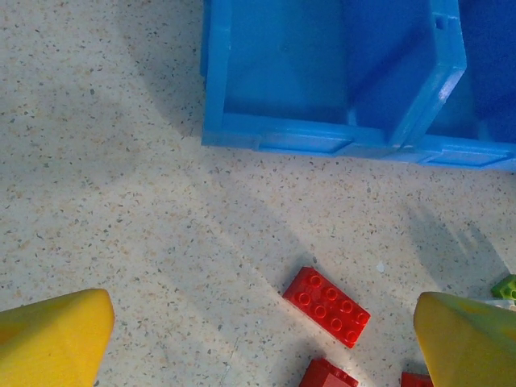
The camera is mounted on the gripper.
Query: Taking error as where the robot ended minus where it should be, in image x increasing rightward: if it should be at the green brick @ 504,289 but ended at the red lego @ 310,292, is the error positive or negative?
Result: negative
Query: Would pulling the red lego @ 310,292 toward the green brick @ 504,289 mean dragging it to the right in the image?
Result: yes
